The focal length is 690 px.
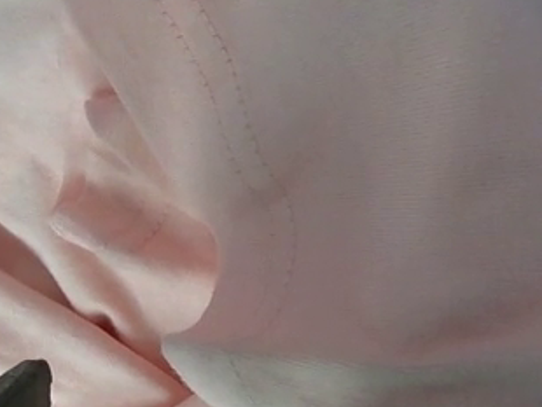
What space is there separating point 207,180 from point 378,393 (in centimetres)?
5.4

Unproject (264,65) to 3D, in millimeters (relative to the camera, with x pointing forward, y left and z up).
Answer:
(126, 1, 24)

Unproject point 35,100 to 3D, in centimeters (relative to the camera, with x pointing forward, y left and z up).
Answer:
(16.8, 5.8, 2.5)

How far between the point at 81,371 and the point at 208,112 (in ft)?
0.336

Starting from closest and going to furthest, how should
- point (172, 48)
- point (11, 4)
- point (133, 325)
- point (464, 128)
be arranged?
point (464, 128)
point (172, 48)
point (11, 4)
point (133, 325)

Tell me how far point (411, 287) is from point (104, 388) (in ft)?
0.402

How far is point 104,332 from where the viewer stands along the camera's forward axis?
19.3cm

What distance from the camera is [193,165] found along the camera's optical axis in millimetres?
135

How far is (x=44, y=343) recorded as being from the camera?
7.63 inches

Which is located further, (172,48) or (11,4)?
(11,4)

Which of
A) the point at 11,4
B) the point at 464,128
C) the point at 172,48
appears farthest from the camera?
the point at 11,4

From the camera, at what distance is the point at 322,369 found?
4.11 inches

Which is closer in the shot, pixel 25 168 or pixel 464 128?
pixel 464 128

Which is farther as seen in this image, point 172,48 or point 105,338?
point 105,338

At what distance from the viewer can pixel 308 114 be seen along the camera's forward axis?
123 mm

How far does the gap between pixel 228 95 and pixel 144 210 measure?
49 mm

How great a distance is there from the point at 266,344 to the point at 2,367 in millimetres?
123

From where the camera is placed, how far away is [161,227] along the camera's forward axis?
0.547 ft

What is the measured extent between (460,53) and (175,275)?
0.289 ft

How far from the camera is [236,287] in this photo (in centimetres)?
12.2

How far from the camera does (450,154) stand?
0.110 m

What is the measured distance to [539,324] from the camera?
0.102 meters

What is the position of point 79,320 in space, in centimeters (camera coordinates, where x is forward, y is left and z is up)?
(19.2, 5.6, -3.4)
